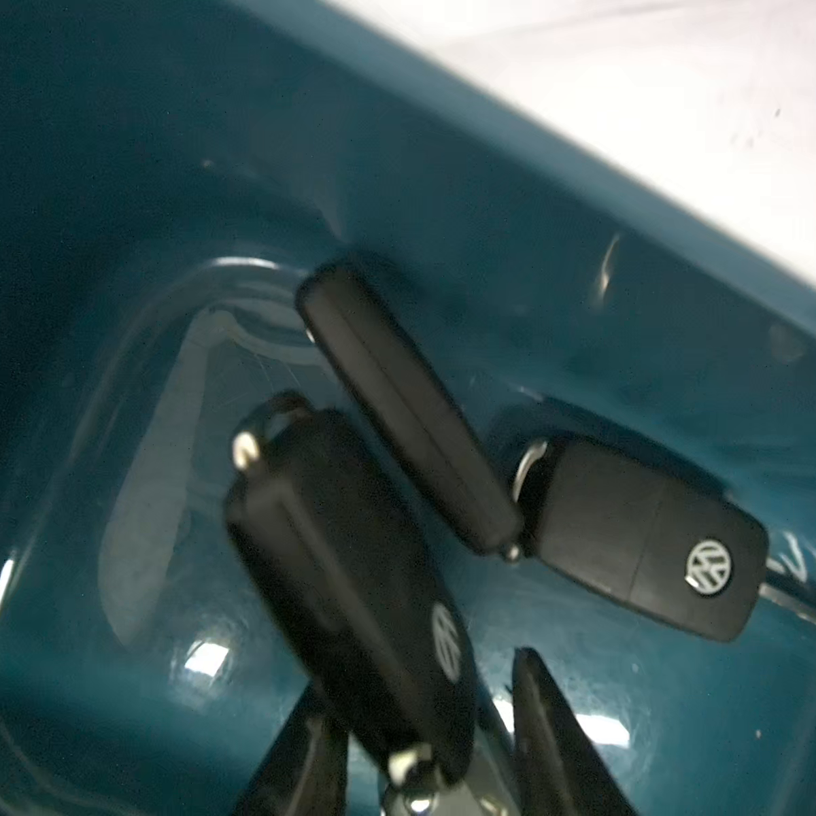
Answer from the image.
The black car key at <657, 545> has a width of three centimetres.
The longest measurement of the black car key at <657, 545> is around six centimetres.
